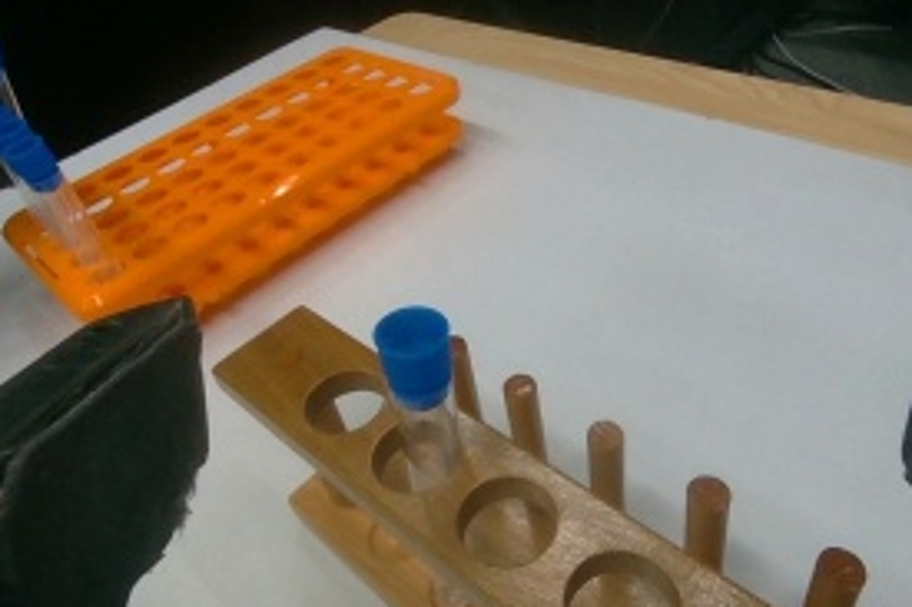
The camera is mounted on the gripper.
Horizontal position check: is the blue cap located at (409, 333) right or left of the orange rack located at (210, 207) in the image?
right
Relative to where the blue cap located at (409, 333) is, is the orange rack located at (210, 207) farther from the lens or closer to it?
farther
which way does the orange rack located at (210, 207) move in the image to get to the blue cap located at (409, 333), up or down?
down
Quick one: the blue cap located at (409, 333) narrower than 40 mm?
yes
